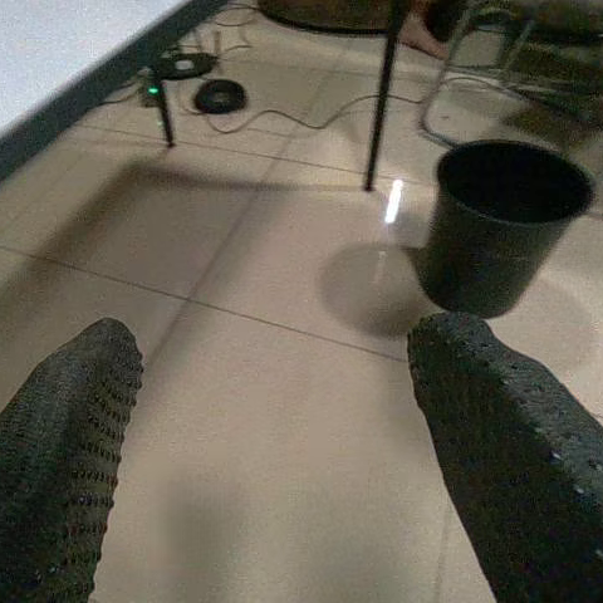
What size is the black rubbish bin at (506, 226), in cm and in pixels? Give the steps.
Physical size: about 32.4 cm
Endpoints: (489, 317), (522, 144)
Size in the image = sqrt((522 - 489)^2 + (317 - 144)^2) = 176 px
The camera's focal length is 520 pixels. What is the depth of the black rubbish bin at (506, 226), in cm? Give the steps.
Distance = focal length * physical size / size in the image = 520 * 32.4 / 176 = 95.7 cm
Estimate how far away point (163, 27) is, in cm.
26.3
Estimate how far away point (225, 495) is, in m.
0.811
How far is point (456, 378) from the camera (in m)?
0.082
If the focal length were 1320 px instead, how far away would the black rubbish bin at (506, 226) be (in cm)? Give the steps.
Distance = focal length * physical size / size in the image = 1320 * 32.4 / 176 = 243.0 cm
